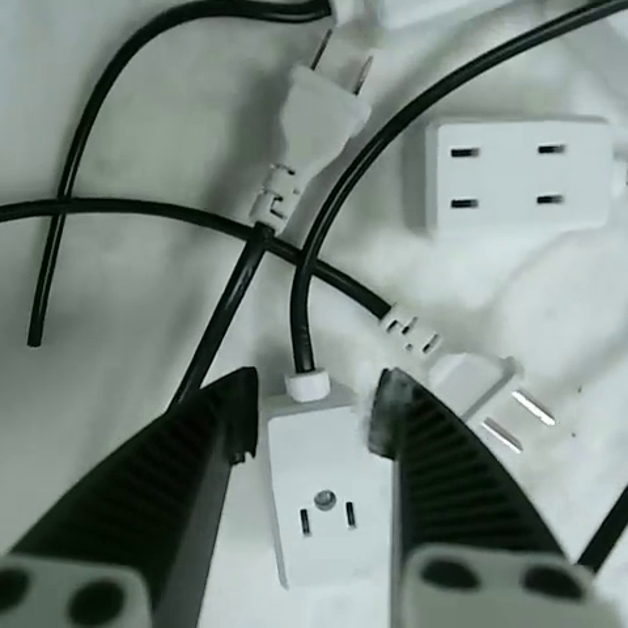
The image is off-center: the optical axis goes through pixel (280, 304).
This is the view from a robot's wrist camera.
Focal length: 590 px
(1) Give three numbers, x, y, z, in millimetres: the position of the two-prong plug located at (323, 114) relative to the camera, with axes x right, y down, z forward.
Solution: 11, -50, 157
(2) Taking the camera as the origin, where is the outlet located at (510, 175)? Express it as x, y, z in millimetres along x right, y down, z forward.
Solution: 59, -33, 151
